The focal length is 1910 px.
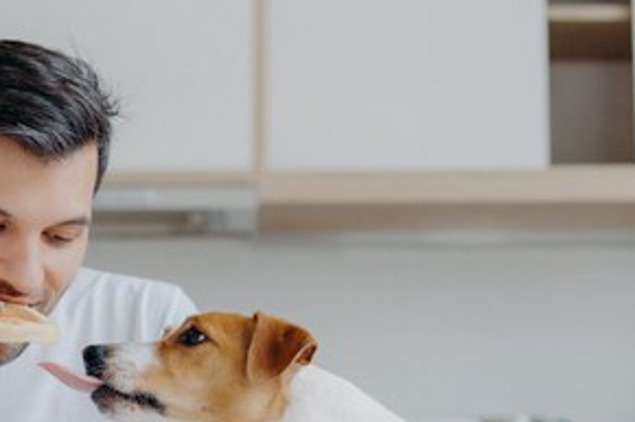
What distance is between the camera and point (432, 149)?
11.6ft

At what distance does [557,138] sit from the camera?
3884mm

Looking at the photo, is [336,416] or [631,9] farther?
[631,9]

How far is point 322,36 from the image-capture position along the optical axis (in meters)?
3.58

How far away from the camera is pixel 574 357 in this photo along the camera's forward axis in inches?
150

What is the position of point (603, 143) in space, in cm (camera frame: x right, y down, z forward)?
(57, -14, 388)

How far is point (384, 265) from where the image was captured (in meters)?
3.83

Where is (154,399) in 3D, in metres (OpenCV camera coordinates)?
(-0.14, 0.16, 1.65)

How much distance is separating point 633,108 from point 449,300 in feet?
1.73

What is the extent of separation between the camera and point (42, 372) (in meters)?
1.93

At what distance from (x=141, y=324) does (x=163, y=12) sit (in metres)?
1.66

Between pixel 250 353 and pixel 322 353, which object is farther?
pixel 322 353

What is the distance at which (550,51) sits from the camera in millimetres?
3848

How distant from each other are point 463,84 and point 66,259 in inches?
72.2

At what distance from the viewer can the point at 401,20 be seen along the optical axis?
141 inches

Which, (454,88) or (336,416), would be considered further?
(454,88)

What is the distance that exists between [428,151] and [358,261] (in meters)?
0.39

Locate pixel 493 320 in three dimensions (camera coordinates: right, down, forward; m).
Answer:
(0.35, 0.22, 3.81)

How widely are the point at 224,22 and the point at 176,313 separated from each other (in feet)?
5.37

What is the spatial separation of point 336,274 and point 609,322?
552 millimetres

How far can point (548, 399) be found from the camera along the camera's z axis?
12.4 feet
